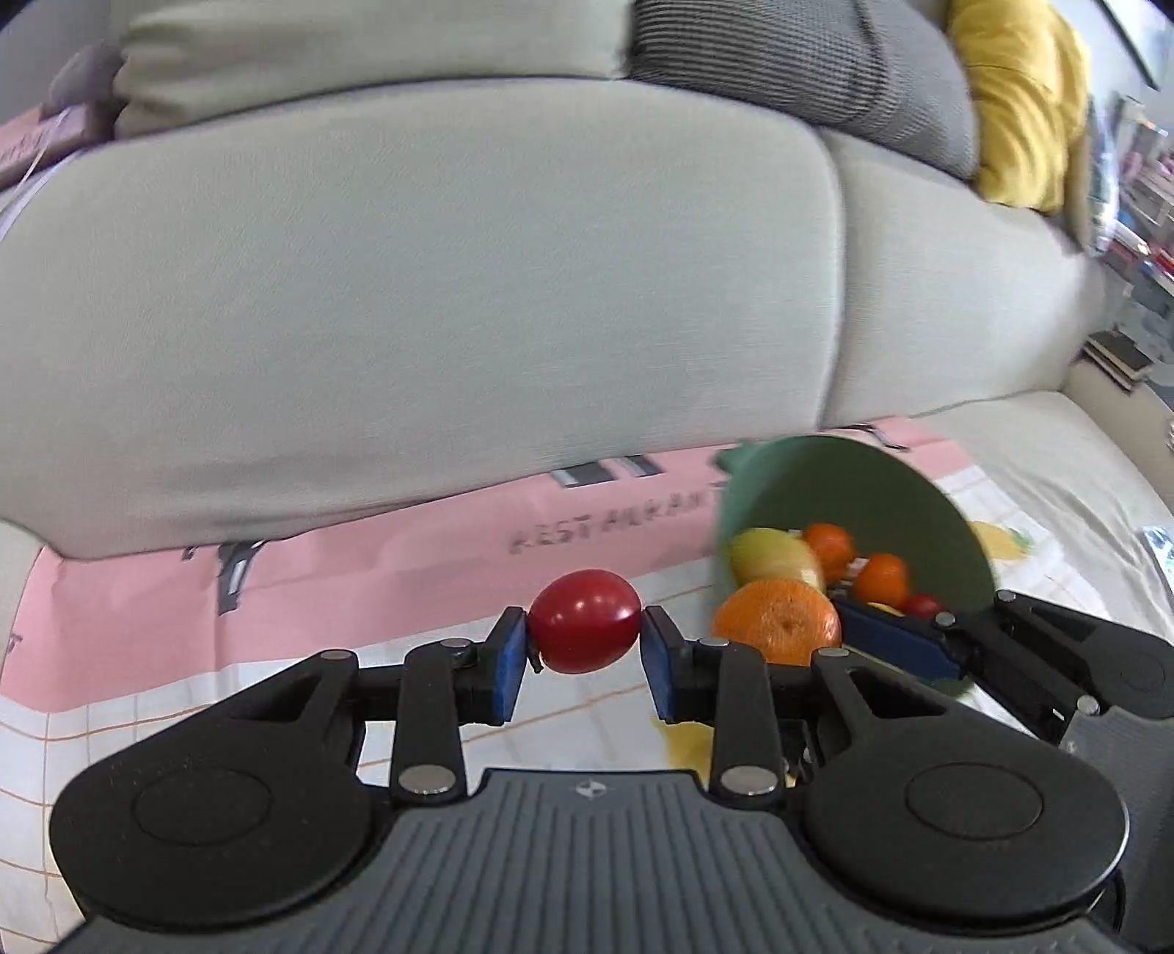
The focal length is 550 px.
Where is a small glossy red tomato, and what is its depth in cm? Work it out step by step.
Pixel: (585, 621)
Endpoints: (536, 644), (637, 595)
Size in pixels = sqrt((637 - 536)^2 + (644 - 595)^2) = 112 px
Physical size ≈ 3.0 cm
Depth = focal length * physical size / size in pixels = 550 * 3.0 / 112 = 14.7 cm
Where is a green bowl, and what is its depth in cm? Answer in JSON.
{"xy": [817, 478], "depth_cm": 35.7}
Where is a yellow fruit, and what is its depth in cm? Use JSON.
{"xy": [760, 555], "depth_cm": 29.7}
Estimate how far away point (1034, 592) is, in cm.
35.7
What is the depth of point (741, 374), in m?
0.45
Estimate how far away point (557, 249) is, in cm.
35.0
